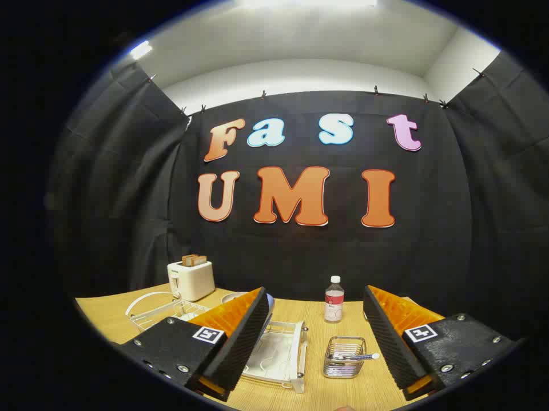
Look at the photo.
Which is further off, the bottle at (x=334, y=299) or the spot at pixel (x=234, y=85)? Farther: the spot at pixel (x=234, y=85)
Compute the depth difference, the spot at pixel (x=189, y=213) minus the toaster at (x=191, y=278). The gap is 43.0 centimeters.
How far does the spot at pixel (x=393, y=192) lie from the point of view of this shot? Somewhere near 68.6 centimeters.
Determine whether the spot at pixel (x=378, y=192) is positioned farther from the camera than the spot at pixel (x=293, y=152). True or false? false
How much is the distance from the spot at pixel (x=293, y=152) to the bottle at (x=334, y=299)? Approximately 74.2 centimeters.
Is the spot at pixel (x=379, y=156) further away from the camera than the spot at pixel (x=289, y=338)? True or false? true
